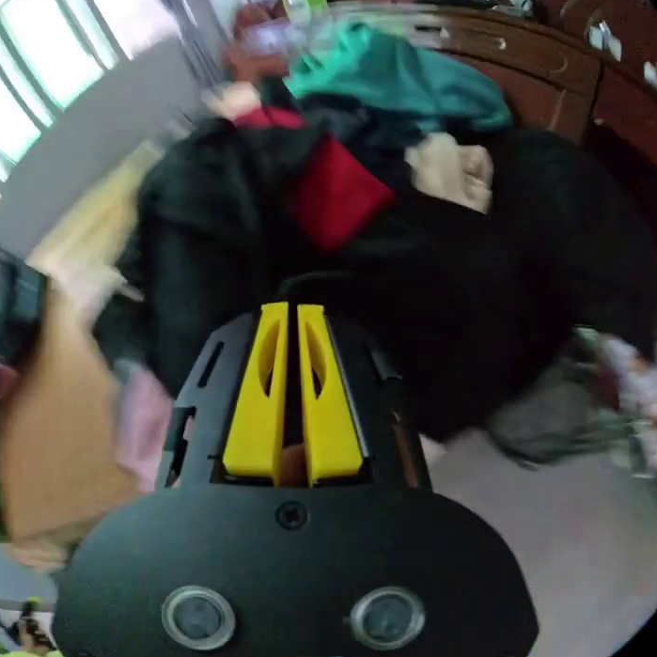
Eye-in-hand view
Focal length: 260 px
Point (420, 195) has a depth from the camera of 36.3 cm.
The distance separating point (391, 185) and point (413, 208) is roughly 5.3 cm.
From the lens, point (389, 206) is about 36.5 cm away.
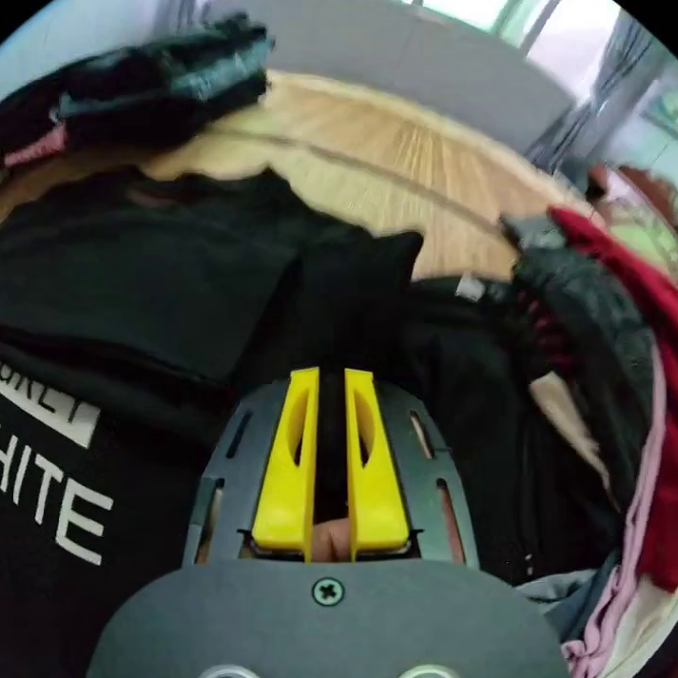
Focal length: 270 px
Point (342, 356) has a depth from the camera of 19.8 cm.
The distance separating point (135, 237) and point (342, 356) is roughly 24.9 cm.
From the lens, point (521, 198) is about 69.0 cm away.
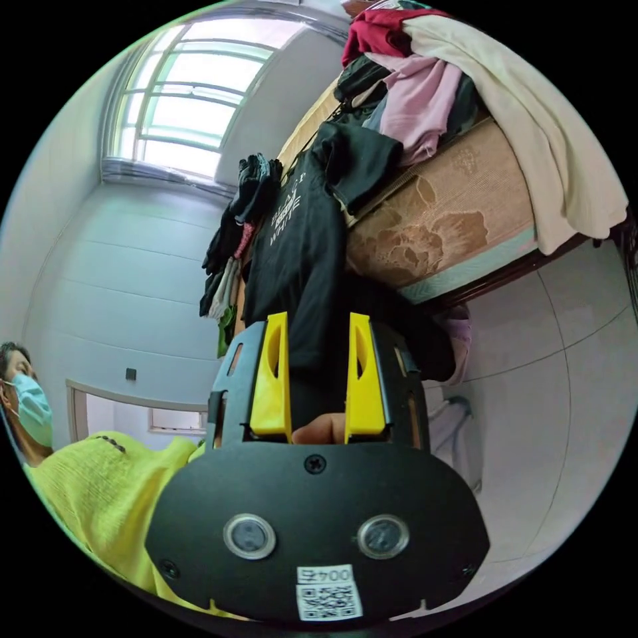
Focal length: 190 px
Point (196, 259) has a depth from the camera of 234.9 cm.
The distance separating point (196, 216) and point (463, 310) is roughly 376.9 cm.
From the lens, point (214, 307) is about 134.4 cm away.
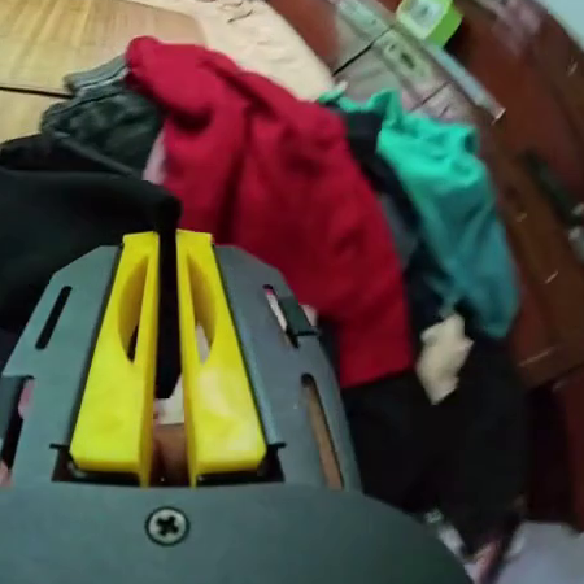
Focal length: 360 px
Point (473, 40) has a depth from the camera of 100.8 cm.
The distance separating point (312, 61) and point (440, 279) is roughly 99.3 cm.
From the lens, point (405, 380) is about 57.7 cm away.
